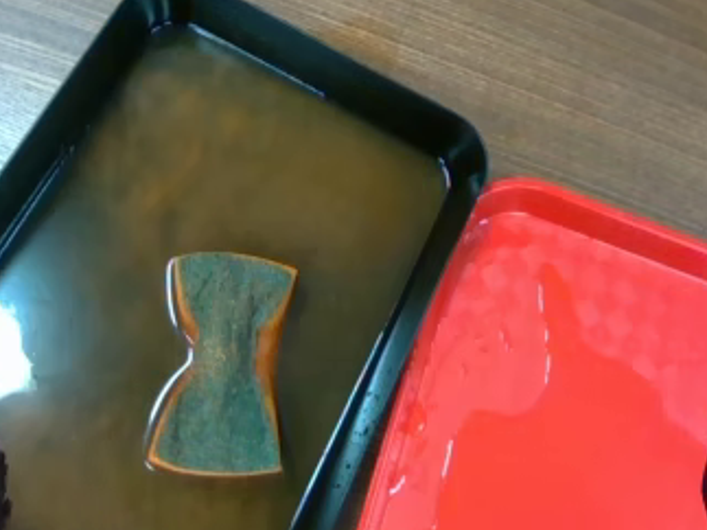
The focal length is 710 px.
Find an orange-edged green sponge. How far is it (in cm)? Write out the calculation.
Location: (219, 364)
Opposite edges: (211, 477), (229, 252)
Size in pixels = sqrt((229 - 211)^2 + (477 - 252)^2) = 226 px
True size ≈ 9.1 cm
Distance = focal length * true size / size in pixels = 710 * 9.1 / 226 = 28.6 cm
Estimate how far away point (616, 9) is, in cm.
42.5
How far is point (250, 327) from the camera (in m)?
0.30
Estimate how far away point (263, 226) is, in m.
0.34
